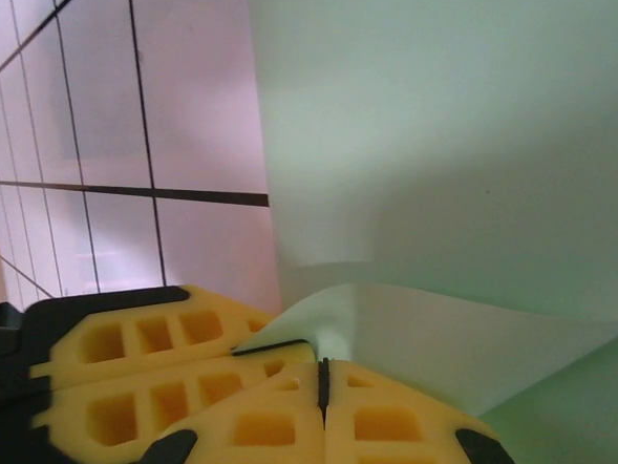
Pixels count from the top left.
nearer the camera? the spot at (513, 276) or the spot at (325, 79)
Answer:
spot at (513, 276)
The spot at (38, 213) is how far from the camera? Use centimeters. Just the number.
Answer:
35.5
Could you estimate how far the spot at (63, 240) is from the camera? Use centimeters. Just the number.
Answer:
30.8
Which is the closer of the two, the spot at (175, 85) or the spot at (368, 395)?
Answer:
spot at (368, 395)
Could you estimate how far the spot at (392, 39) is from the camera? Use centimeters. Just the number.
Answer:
8.7
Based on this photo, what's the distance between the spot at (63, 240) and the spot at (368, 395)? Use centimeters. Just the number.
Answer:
30.4
